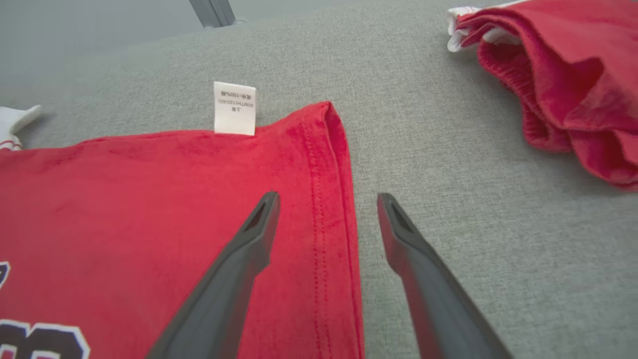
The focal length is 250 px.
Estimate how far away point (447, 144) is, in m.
0.15
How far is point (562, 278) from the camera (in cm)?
11.2
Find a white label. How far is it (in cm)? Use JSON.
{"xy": [236, 102], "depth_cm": 15.8}
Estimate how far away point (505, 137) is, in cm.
15.0
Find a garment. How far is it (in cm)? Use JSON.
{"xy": [127, 207], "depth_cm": 15.2}
